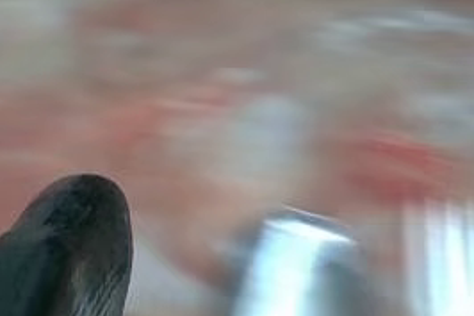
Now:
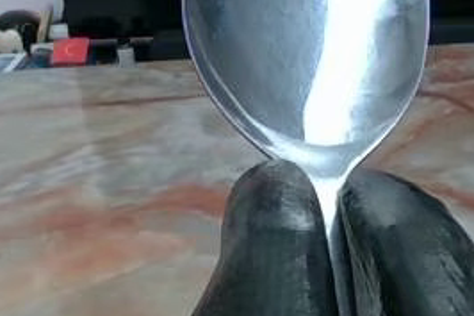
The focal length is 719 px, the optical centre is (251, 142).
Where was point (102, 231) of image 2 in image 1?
out of view
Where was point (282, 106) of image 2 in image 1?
moved
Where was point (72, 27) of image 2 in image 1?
out of view
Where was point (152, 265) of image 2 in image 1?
out of view
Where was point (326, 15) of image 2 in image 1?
out of view
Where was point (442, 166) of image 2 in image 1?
out of view
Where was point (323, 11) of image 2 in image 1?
out of view
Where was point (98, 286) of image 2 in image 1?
out of view
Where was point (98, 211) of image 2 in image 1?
out of view
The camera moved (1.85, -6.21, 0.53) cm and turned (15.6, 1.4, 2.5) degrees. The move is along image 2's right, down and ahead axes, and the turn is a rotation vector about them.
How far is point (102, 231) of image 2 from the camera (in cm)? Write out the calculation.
Match in image 1: out of view, so can't triangulate
Depth by eye ≈ 43.2 cm
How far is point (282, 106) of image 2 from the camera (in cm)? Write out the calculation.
Match in image 1: it moved, so can't triangulate
Depth by eye ≈ 11.4 cm
